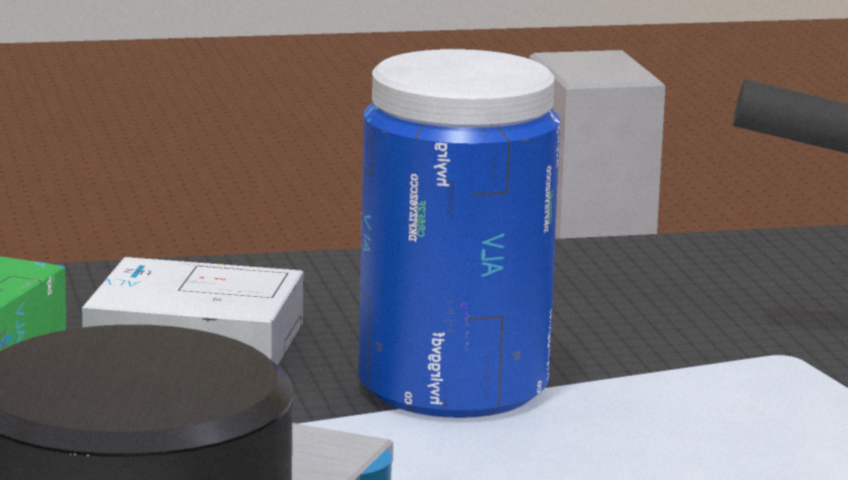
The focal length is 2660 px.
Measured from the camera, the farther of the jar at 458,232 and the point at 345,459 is the jar at 458,232.
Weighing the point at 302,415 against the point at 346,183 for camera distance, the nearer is the point at 302,415.
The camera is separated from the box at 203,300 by 119.1 cm.
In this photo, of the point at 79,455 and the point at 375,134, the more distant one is the point at 375,134.
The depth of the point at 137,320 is 117.8 cm.
